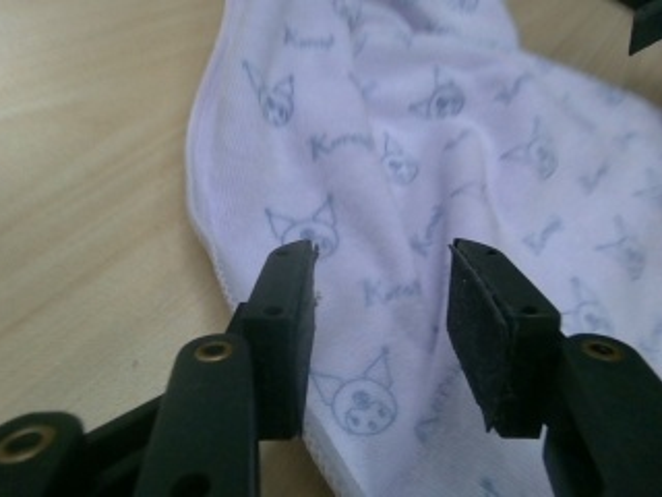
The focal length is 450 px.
Q1. Relative to the camera, is the point at 460,293 nearer than the point at 187,232?
A1. yes

Q2. Relative to the camera, is the point at 5,27 nearer than the point at 567,25?
A2. yes

Q3. Relative to the camera, is the point at 578,32 nearer than the point at 435,471?
A3. no

Q4. What's the z-distance of the point at 52,361 from the camera in metres?
A4. 0.125 meters

Q5. How far is the point at 460,293 to the point at 52,361 in metres?
A5. 0.111 meters

